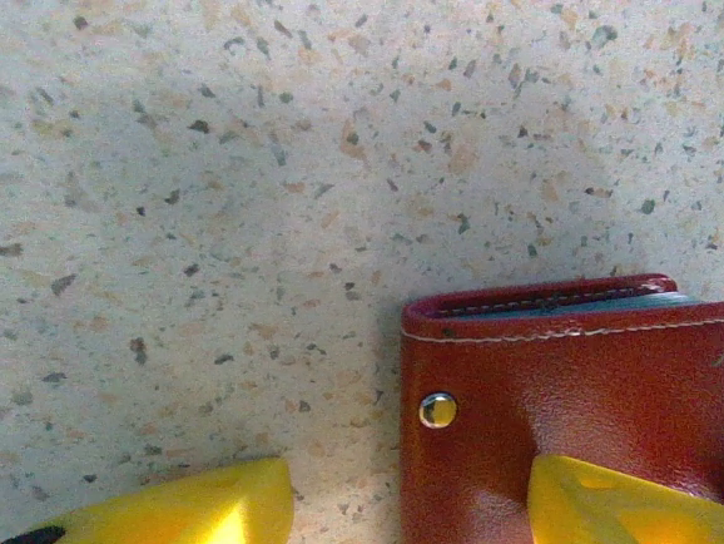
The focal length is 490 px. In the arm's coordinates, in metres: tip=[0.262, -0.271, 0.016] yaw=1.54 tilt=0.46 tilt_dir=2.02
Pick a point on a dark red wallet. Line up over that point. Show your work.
Dark red wallet: pixel (660, 395)
Spot straight below the gripper: (407, 479)
Error right in the image ≈ 0.047 m
Error up in the image ≈ 0.015 m
Image right, in the arm's axes = (cos(yaw), sin(yaw)) = (cos(1.54), sin(1.54)) = (0.031, 1.000)
Image up, in the arm's axes = (-sin(yaw), cos(yaw)) = (-1.000, 0.031)
Move = error right · image right + error up · image up = 0.047 · (0.031, 1.000) + 0.015 · (-1.000, 0.031) = (-0.014, 0.047) m
Goal = tip + move = (0.262, -0.271) + (-0.014, 0.047) = (0.248, -0.224) m
Distance to move = √((-0.014)² + 0.047²) = 0.049 m
Lined up before the move (within 0.02 m)? 0.049 ≥ 0.02, so no
